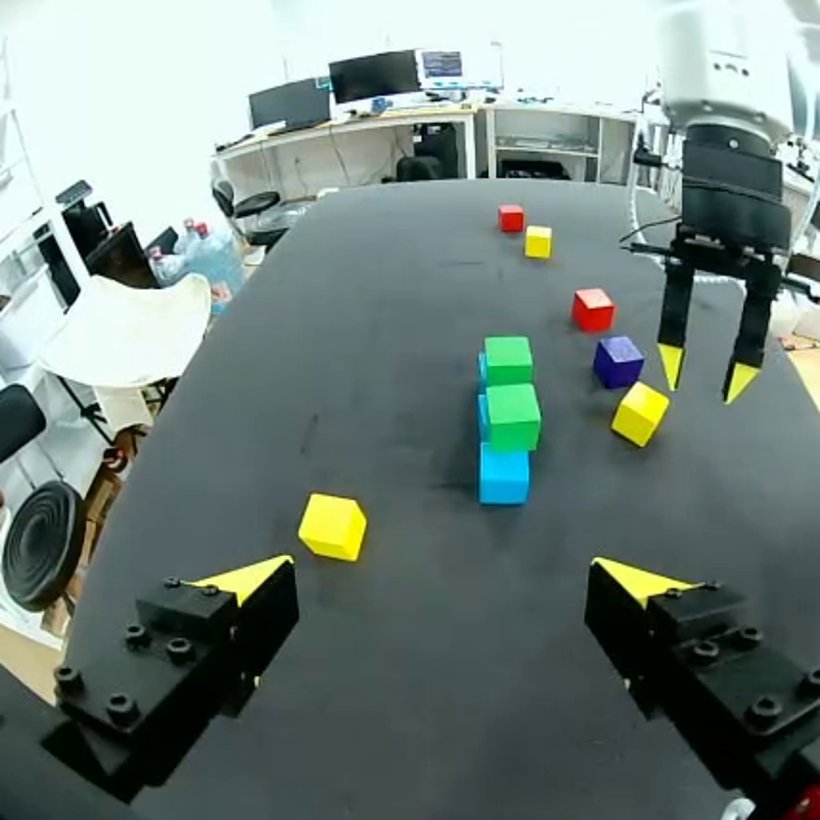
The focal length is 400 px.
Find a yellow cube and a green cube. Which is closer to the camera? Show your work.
Yellow cube: at (640, 412), depth ≈ 26.6 cm
Green cube: at (512, 412), depth ≈ 23.8 cm
Depths: 23.8 < 26.6
Answer: green cube
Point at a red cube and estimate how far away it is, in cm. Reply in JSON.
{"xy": [594, 307], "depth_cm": 35.1}
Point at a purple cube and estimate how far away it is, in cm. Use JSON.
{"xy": [619, 361], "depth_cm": 30.1}
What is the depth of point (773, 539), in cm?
21.4
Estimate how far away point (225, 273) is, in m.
1.682
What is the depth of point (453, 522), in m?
0.259
